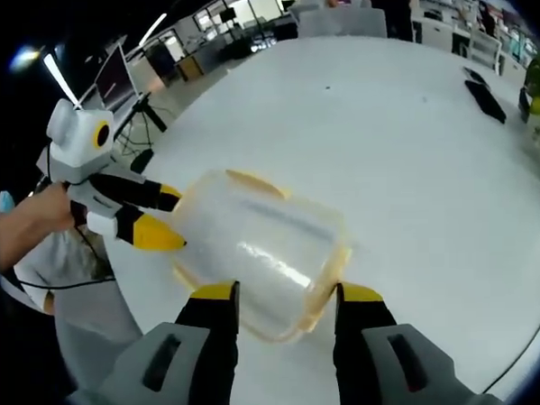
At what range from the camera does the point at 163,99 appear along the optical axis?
361.8 cm

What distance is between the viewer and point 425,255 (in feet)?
0.459

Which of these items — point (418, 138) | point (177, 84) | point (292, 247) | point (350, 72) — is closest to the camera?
point (292, 247)

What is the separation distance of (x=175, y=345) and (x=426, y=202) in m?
0.246

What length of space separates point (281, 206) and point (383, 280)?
0.418 ft

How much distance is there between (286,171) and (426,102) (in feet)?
1.012

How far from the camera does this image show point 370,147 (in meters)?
0.227

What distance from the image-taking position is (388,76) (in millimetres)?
302

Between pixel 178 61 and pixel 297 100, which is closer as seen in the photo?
pixel 297 100

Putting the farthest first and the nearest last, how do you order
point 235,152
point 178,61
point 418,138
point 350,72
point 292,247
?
point 178,61
point 350,72
point 235,152
point 418,138
point 292,247

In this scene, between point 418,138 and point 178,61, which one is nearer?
point 418,138

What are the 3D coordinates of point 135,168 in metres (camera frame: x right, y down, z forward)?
(-0.391, -0.096, 0.446)

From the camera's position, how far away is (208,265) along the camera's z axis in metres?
0.184

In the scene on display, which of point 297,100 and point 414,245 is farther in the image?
point 297,100

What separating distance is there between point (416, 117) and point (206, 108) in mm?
524

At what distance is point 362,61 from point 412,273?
52.5 cm

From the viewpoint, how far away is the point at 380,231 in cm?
17.3

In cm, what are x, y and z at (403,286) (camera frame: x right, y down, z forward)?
(12.6, 8.2, 13.7)

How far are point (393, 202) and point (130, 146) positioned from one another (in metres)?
1.077

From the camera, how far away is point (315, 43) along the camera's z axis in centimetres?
57.0

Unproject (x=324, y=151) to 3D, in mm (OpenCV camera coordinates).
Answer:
(76, -72, 251)

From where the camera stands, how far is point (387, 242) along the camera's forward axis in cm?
16.4

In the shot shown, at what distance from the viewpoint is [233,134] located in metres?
0.353
